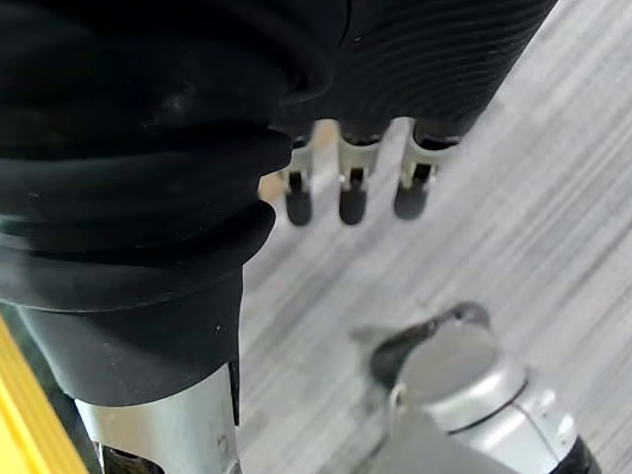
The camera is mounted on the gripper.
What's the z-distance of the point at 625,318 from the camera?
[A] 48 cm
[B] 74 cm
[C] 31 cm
A

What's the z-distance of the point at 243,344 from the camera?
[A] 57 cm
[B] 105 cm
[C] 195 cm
A

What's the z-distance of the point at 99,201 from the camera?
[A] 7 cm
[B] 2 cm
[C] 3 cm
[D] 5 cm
D

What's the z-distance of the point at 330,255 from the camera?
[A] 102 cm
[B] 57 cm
B

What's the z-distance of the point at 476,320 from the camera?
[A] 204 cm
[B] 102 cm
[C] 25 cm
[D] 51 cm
D

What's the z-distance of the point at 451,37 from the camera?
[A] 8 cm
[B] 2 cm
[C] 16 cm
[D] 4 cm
A

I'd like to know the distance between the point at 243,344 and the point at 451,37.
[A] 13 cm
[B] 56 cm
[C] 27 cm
B

